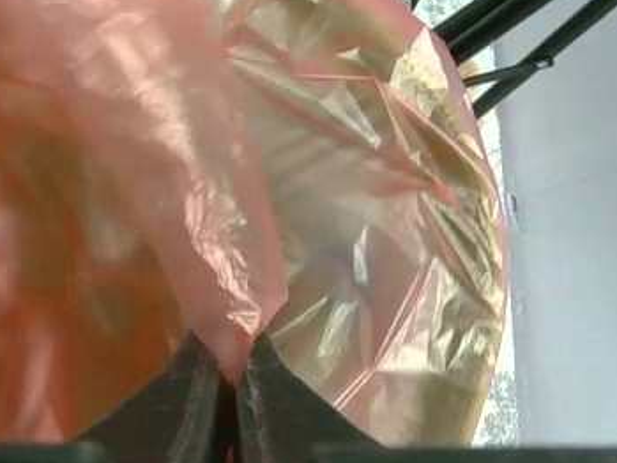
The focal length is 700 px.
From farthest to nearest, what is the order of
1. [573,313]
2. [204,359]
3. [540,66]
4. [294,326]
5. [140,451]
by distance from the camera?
[573,313] > [540,66] > [294,326] > [204,359] > [140,451]

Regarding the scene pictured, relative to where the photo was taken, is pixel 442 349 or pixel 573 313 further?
pixel 573 313

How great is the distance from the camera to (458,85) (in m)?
0.210

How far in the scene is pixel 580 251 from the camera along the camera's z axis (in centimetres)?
59.0

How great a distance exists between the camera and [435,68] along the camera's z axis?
0.204m

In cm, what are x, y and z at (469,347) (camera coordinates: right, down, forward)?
(4.3, 3.1, 19.4)

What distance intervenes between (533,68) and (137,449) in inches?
17.71

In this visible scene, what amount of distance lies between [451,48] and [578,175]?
258 mm

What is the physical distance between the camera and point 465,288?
19.6 centimetres

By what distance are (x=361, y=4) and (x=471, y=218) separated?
0.067m

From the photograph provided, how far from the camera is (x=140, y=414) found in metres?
0.089

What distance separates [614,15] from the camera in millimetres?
585

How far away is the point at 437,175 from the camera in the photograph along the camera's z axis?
0.653 ft

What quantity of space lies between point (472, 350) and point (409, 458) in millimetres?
166

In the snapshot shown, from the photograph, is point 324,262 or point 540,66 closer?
point 324,262

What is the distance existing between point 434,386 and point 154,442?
0.395 ft

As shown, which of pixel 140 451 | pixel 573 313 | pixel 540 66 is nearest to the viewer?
pixel 140 451

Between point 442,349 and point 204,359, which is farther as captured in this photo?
point 442,349

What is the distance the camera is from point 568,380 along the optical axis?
23.11 inches

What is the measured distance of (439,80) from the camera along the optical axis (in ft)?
0.668

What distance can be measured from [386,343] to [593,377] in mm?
443

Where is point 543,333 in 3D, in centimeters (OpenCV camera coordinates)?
(19.8, 8.6, 61.1)

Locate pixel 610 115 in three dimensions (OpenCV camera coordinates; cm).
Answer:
(23.9, -9.2, 58.0)
